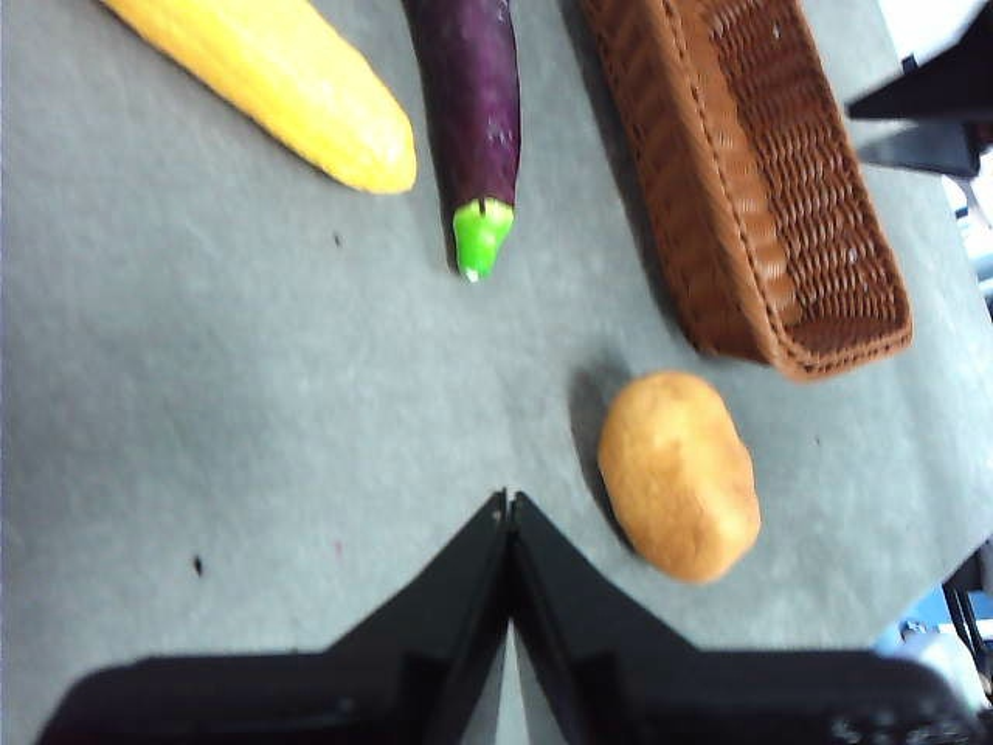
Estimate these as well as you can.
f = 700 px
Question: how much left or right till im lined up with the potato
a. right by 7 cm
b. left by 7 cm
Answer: a

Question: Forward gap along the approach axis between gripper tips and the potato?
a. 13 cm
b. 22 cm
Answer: a

